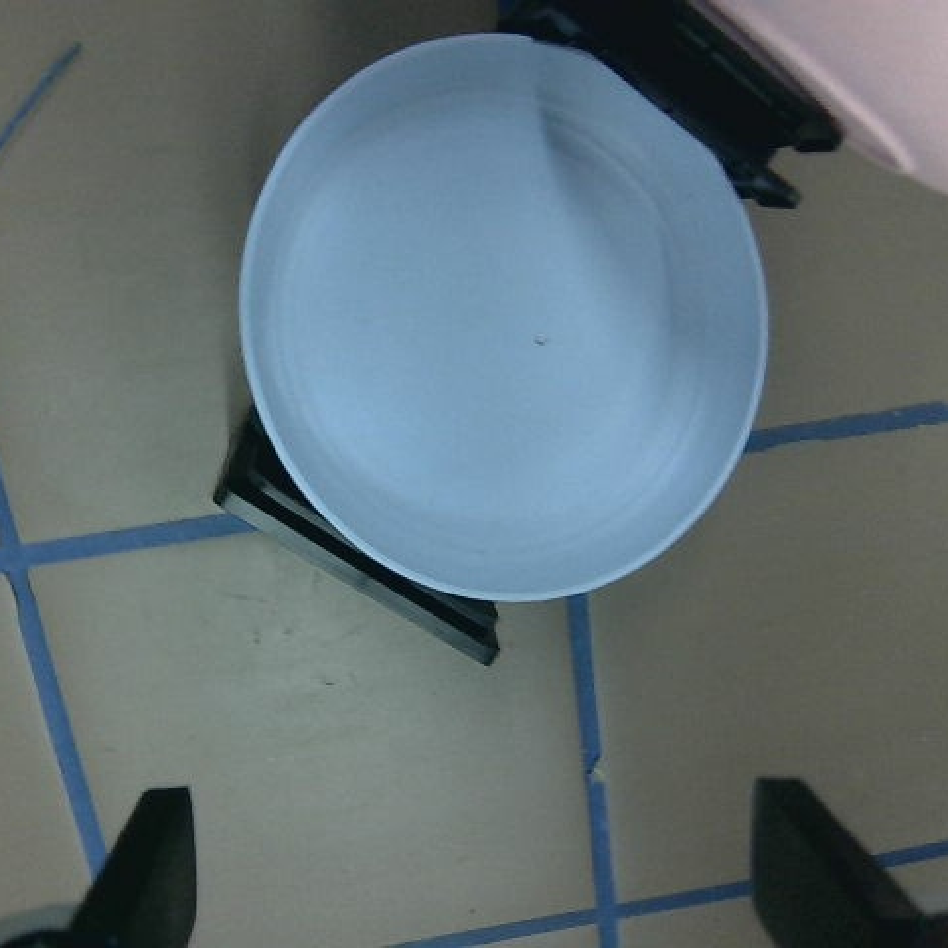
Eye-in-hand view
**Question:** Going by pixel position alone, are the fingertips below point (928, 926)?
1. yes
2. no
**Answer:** 2

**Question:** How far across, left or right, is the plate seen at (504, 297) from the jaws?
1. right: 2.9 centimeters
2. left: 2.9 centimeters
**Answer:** 1

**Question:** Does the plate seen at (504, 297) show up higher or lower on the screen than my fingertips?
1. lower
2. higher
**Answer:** 2

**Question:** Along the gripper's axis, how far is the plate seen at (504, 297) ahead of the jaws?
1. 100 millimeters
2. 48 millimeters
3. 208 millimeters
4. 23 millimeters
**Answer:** 3

